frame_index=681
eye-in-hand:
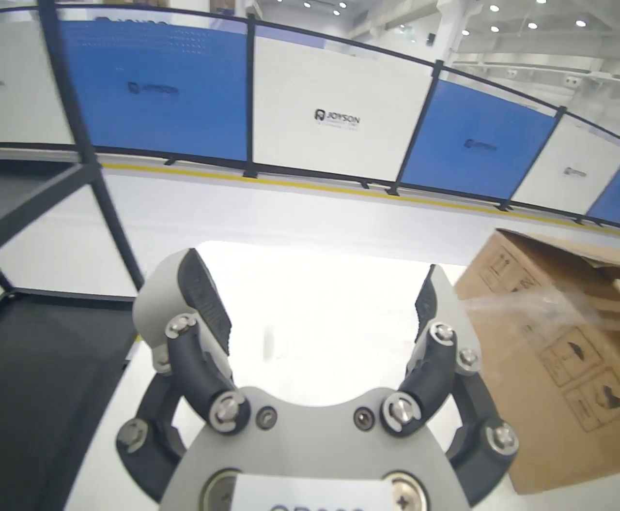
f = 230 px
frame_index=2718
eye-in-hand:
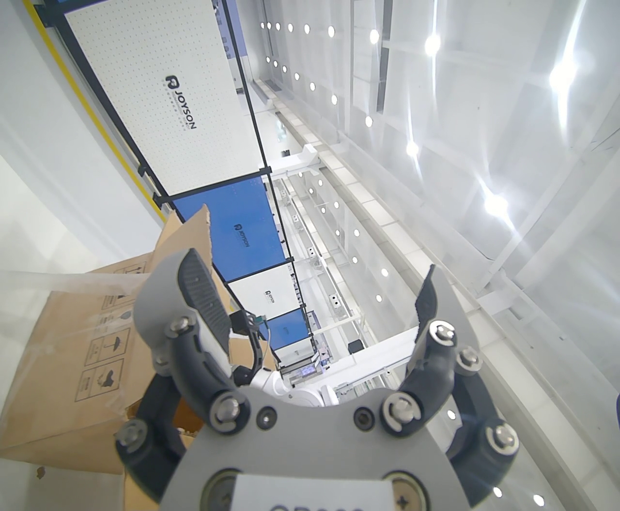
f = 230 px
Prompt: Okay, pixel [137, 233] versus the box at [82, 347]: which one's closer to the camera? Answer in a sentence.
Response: Of pixel [137, 233] and the box at [82, 347], the camera is closer to the box at [82, 347].

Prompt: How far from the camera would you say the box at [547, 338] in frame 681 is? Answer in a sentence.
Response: The camera is separated from the box at [547, 338] in frame 681 by 0.20 m.

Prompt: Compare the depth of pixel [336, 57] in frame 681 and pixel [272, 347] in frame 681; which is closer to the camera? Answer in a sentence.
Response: Of pixel [336, 57] in frame 681 and pixel [272, 347] in frame 681, the camera is closer to pixel [272, 347] in frame 681.

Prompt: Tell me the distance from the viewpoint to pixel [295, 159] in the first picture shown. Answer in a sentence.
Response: Pixel [295, 159] in the first picture shown sits 2.22 m from the camera.

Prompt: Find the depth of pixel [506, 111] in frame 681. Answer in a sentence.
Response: Measured from the camera, pixel [506, 111] in frame 681 is 2.09 m away.

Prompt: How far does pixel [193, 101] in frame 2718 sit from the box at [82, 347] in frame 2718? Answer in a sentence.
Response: Measured point to point, the box at [82, 347] in frame 2718 and pixel [193, 101] in frame 2718 are 2.28 m apart.

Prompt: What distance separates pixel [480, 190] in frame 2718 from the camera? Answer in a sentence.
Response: Pixel [480, 190] in frame 2718 has a depth from the camera of 4.17 m.

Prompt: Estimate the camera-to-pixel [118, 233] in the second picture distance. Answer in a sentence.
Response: From the lens, pixel [118, 233] in the second picture is about 1.55 m away.

